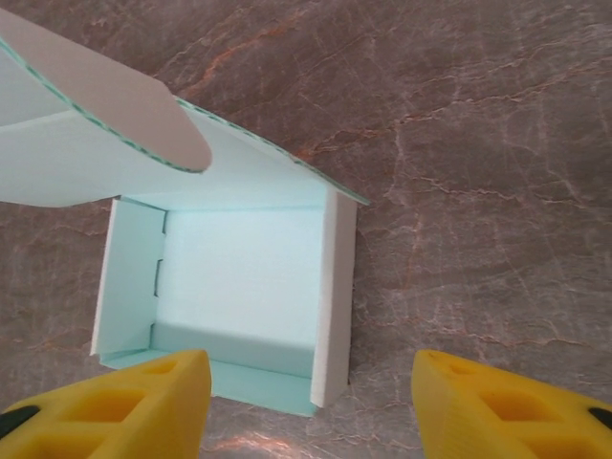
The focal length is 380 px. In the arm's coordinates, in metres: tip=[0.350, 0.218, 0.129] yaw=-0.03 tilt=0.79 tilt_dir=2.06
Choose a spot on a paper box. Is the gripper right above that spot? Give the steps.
Paper box: at (230, 252)
Where the gripper would land: (407, 335)
Offset right in the image ≈ -0.110 m
Offset up in the image ≈ 0.049 m
Image right, in the arm's axes = (cos(yaw), sin(yaw)) = (cos(-0.03), sin(-0.03)) = (1.000, -0.030)
Image up, in the arm's axes = (-sin(yaw), cos(yaw)) = (0.030, 1.000)
Move = offset right × image right + offset up × image up = -0.110 × (1.000, -0.030) + 0.049 × (0.030, 1.000) = (-0.109, 0.052) m
New position = tip + move = (0.350, 0.218) + (-0.109, 0.052) = (0.241, 0.270) m
Distance to move = √((-0.109)² + 0.052²) = 0.121 m
Lined up (within 0.02 m)? 0.121 ≥ 0.02, so no
